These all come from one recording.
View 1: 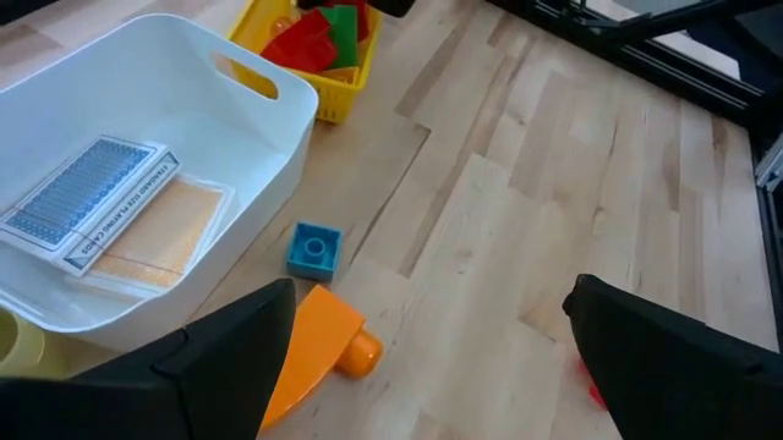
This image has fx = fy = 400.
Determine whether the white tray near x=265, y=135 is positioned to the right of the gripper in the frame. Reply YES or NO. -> NO
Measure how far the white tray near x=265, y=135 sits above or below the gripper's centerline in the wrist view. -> Up by 1.5 centimeters
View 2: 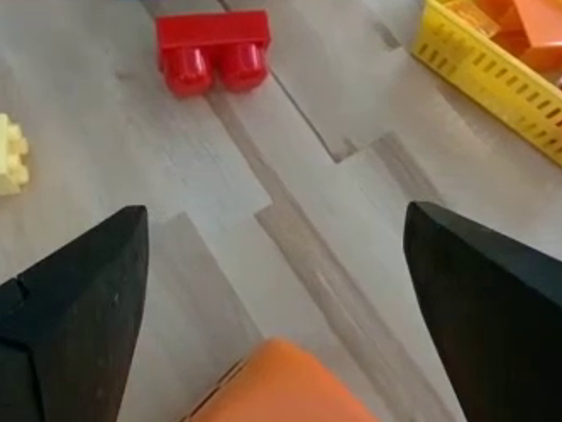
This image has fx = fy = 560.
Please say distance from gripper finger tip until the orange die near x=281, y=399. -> Approx. 10.6 centimeters
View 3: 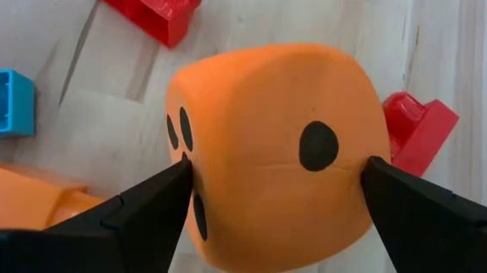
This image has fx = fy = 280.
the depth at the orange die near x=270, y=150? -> Approx. 9.0 centimeters
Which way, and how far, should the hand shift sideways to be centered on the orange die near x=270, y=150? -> Left by 0.4 centimeters
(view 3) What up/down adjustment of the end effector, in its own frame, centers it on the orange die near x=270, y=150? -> Up by 1.6 centimeters
